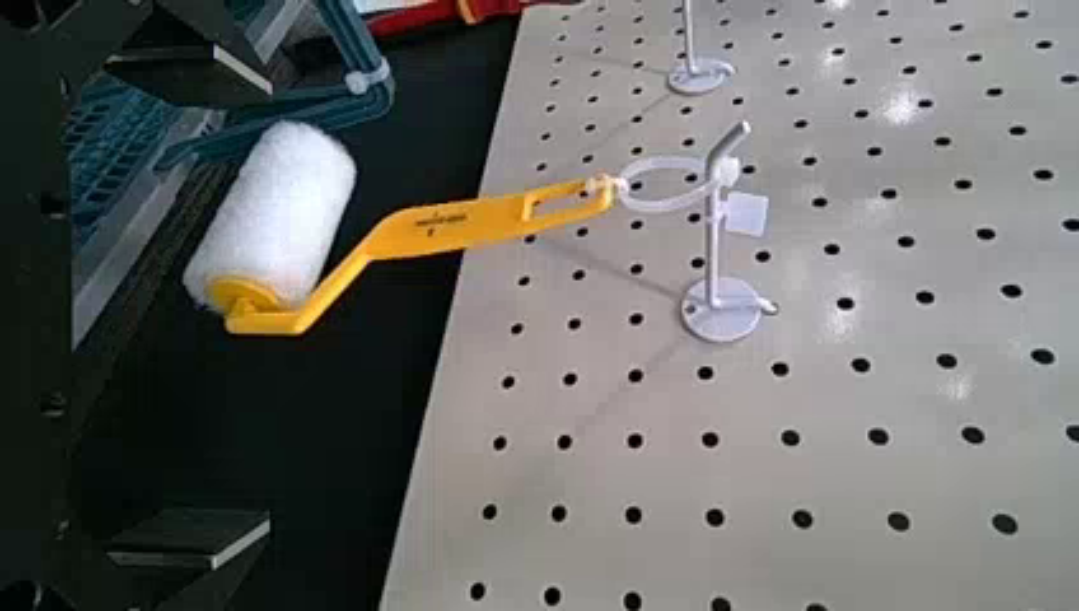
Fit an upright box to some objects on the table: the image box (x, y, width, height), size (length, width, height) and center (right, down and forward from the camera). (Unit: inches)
white metal hook: [682, 122, 97, 219], [1.4, 1.0, 3.5], [2.7, -0.9, 8.0] in

